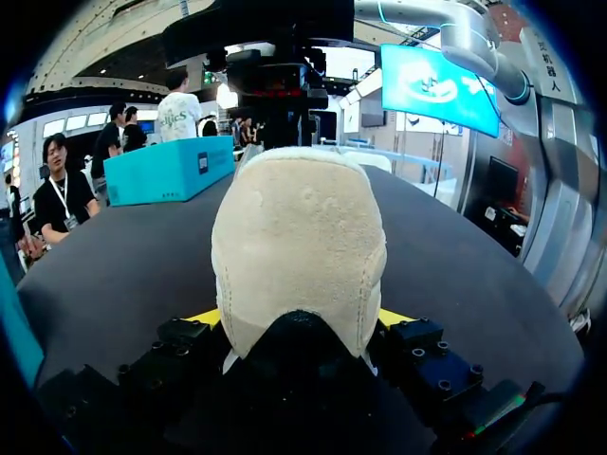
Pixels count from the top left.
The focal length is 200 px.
The point at 435,160 lies at roughly 116 inches from the camera.
The point at 418,324 lies at roughly 3 inches from the camera.
From the lens, the point at 200,81 is about 171 inches away.
The point at 200,81 and the point at 277,335 are 280 inches apart.
Between the point at 277,335 and the point at 370,122, the nearer to the camera turns out to be the point at 277,335.
Seen from the camera, the point at 178,103 lies at a depth of 46 inches.
The segment joining the point at 370,122 and the point at 435,160 has a length of 115 inches.
